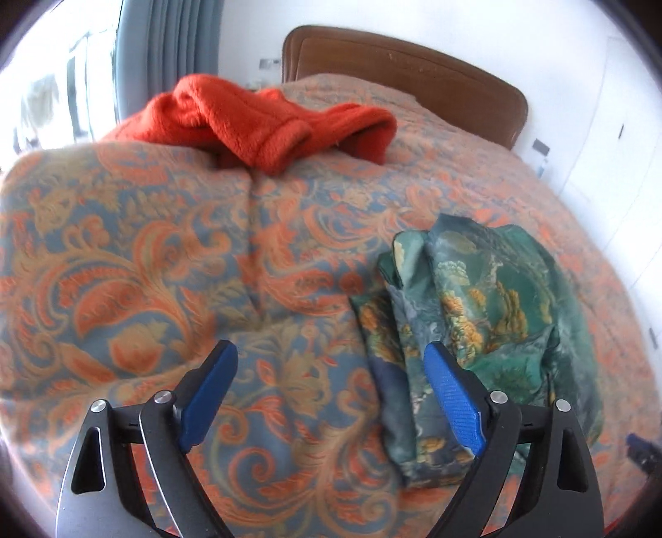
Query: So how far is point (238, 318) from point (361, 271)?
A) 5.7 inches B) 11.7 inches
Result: A)
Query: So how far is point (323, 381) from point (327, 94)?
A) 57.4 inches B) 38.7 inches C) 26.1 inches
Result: A)
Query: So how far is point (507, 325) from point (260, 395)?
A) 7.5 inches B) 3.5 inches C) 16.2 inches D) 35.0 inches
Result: A)
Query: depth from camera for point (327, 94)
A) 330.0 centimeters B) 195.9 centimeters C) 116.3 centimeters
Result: C)
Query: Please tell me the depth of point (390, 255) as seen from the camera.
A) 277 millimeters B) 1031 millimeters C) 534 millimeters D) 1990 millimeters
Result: A)
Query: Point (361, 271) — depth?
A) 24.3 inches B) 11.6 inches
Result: B)
